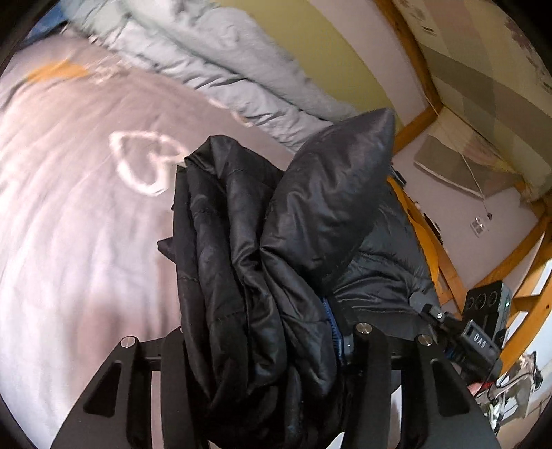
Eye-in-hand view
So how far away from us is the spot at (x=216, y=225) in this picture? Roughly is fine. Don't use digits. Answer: Ten centimetres.
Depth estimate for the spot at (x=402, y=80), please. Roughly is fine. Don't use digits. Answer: Eighty-two centimetres.
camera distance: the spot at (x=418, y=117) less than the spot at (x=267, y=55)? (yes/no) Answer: No.
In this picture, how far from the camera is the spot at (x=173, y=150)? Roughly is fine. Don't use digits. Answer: Twenty-seven centimetres.
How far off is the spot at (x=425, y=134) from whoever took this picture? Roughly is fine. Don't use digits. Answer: One hundred two centimetres.
